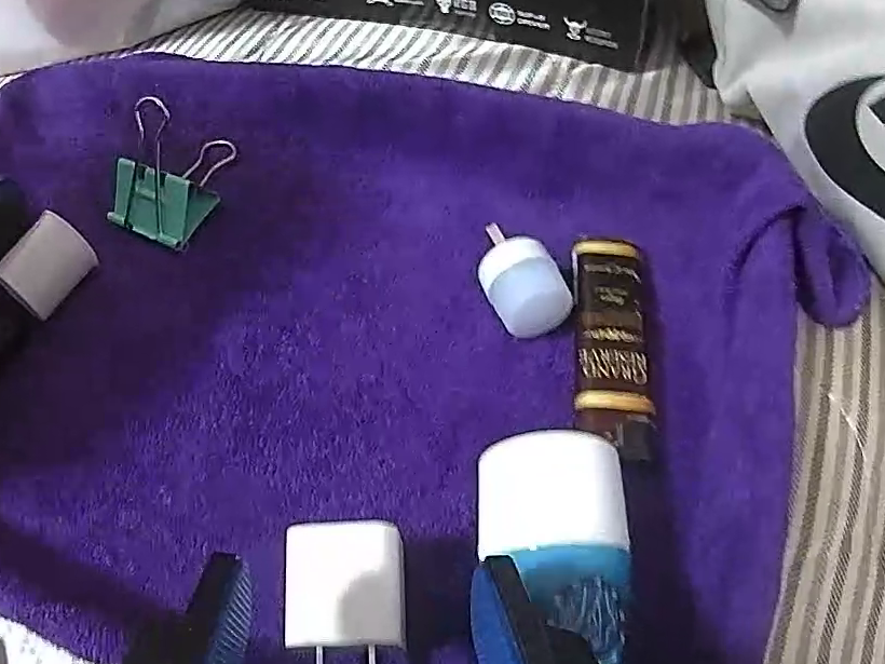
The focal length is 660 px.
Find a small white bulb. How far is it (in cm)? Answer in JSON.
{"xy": [526, 286], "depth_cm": 18.5}
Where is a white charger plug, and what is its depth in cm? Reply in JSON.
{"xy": [344, 588], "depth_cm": 14.8}
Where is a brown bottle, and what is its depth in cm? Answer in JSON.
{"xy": [612, 329], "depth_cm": 18.6}
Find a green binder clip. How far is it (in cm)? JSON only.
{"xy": [164, 200], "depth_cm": 23.1}
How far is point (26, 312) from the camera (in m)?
0.228
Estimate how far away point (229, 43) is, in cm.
31.4
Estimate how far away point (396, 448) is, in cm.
18.9
